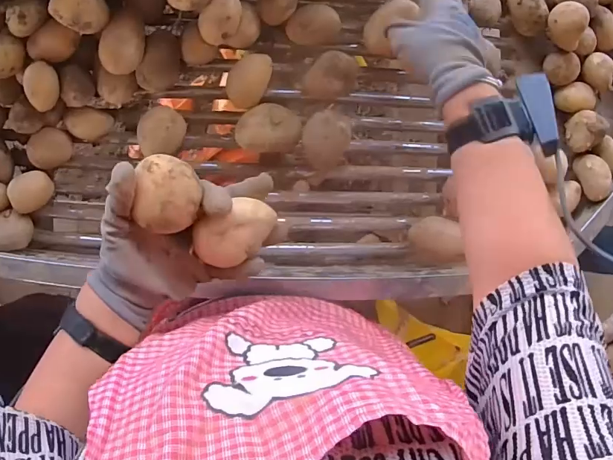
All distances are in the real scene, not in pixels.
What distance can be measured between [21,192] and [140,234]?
227mm

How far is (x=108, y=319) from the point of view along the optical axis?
36.5cm

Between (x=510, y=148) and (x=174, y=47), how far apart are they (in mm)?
357

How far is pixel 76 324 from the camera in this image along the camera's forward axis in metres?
0.351

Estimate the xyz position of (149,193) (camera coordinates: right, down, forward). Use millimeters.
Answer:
(-118, -25, 330)

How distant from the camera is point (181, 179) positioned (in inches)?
13.11

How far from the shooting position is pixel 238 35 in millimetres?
449

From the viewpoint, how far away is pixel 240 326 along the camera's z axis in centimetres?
34.1

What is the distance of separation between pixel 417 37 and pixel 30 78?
0.391 metres

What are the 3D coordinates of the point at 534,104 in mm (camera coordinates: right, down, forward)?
(192, -101, 338)

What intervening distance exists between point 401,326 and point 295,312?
0.668 meters

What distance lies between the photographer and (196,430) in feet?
0.741

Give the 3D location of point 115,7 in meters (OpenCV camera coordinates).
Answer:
(-0.206, -0.225, 0.407)

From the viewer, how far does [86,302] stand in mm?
364

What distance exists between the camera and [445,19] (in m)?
0.361

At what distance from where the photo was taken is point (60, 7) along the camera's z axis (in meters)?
0.356
